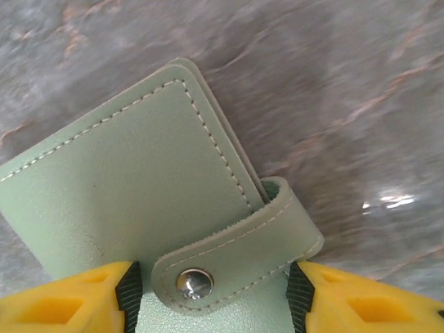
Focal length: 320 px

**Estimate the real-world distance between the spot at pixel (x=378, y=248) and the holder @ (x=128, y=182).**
It's about 3.0 inches.

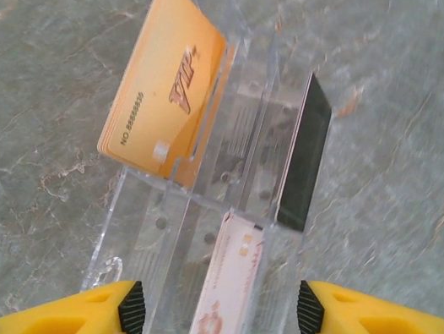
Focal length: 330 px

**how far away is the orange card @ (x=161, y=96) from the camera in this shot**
Looks like 6.1 inches.

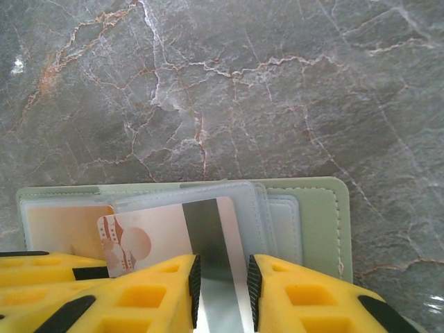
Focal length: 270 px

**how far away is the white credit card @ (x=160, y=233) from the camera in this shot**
That's 4.1 inches.

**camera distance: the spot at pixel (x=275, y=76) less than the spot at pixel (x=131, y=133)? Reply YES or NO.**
YES

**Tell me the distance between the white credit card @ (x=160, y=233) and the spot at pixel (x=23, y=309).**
Best guess: 1.7 inches.

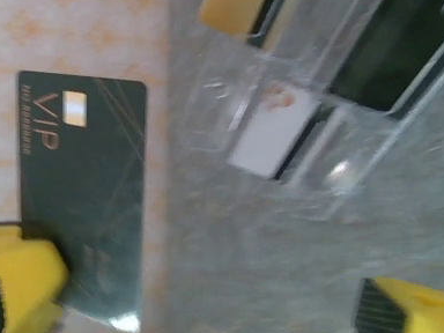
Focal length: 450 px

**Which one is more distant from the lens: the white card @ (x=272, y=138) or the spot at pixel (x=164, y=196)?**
The spot at pixel (x=164, y=196) lies farther out.

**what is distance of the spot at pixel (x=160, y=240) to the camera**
Close to 28.7 inches.

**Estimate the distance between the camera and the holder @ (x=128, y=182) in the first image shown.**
3.4 inches, roughly.

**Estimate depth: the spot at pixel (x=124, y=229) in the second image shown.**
Maybe 9.5 inches.

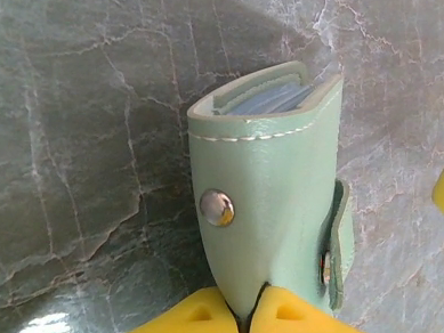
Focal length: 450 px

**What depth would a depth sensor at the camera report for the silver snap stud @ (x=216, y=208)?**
It's 3.2 inches away.

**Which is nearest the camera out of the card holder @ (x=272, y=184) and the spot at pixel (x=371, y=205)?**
The card holder @ (x=272, y=184) is closer to the camera.

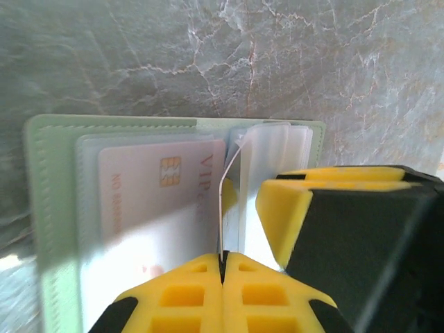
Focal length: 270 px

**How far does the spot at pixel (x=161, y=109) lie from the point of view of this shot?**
Close to 4.1 inches.

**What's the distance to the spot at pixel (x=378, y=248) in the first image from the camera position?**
I'd say 3.9 inches.

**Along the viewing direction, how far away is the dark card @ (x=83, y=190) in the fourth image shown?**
It's roughly 5.9 inches from the lens.

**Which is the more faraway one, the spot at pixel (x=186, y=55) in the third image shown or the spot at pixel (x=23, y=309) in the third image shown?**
the spot at pixel (x=186, y=55) in the third image shown

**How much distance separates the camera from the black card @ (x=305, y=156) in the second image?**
I'd estimate 8.3 inches.

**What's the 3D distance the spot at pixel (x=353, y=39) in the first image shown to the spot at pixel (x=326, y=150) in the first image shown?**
Around 1.2 inches, point to point.

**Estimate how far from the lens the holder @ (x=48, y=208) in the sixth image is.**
That's 3.4 inches.

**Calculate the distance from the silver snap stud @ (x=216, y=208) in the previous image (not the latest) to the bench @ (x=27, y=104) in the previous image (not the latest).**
Approximately 1.6 inches.

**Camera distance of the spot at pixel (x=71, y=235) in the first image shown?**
The camera is 3.6 inches from the spot at pixel (x=71, y=235) in the first image shown.

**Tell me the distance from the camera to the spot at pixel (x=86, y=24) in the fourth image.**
It's about 28.0 inches away.

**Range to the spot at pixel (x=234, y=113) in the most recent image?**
5.1 inches, roughly.

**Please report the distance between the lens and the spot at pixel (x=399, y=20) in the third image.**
Its depth is about 2.9 inches.

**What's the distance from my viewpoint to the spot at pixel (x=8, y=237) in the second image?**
Its depth is about 9.6 inches.

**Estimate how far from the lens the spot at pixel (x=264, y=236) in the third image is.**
It's roughly 3.6 inches from the lens.

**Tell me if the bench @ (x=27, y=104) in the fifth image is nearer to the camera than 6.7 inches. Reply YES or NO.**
YES

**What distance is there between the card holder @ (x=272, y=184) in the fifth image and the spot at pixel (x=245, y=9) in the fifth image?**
About 2.3 inches, straight-line.

